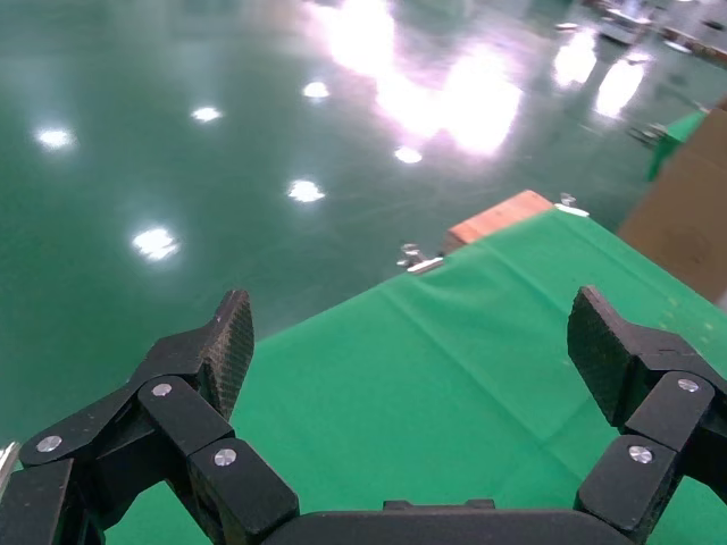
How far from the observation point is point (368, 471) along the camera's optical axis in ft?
1.864

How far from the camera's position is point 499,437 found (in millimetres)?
640

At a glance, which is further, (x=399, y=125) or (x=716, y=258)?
(x=399, y=125)

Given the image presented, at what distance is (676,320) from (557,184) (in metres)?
2.173

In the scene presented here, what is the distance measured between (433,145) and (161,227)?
1.602 m

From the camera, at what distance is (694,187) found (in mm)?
1546

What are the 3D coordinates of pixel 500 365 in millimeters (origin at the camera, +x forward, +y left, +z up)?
(736, -206, -140)

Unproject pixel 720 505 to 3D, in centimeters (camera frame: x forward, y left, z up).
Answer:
(64.9, -48.8, -31.9)

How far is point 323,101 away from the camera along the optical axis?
2816 mm

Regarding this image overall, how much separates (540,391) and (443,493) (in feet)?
0.783

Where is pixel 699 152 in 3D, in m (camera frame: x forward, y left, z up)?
(1.501, -1.047, 0.374)

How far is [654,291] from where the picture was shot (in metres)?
0.983

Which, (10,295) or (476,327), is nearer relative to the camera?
(476,327)

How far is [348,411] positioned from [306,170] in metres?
1.846

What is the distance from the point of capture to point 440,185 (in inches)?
100.51

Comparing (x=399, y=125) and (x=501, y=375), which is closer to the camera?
(x=501, y=375)

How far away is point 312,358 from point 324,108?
2.339m

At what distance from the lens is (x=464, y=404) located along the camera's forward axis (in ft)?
2.196

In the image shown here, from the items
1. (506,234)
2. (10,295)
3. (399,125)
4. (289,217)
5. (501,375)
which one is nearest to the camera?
(501,375)

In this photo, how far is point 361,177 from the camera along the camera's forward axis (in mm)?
2414

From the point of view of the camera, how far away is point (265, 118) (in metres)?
2.538

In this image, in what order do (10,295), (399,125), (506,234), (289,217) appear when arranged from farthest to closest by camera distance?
(399,125)
(289,217)
(10,295)
(506,234)

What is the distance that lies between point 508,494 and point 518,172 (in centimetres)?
257.3
